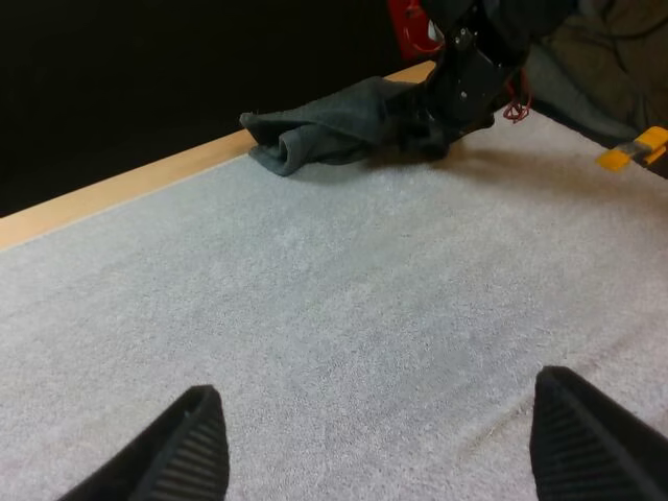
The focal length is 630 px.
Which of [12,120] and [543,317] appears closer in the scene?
[543,317]

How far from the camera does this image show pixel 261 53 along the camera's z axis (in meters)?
0.829

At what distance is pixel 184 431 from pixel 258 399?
0.416m

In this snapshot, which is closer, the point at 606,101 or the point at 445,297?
the point at 445,297

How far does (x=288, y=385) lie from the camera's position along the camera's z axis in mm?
502

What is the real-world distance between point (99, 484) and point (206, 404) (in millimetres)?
22

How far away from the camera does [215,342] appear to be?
1.746 ft

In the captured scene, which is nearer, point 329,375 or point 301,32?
point 329,375

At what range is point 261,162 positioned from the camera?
28.22 inches

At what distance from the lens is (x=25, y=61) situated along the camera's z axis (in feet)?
2.283

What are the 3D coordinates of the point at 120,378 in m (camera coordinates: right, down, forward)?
(-0.183, 0.092, 0.505)

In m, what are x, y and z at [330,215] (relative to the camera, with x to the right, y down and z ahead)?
(-0.022, -0.048, 0.658)

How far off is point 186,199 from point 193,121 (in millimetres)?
160

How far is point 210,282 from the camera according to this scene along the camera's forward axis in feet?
1.914

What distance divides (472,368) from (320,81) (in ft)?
1.694

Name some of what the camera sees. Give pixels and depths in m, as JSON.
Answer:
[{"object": "crumpled towel", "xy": [323, 125], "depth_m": 0.698}]

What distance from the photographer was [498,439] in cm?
46.9

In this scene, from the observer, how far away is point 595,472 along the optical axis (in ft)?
0.284
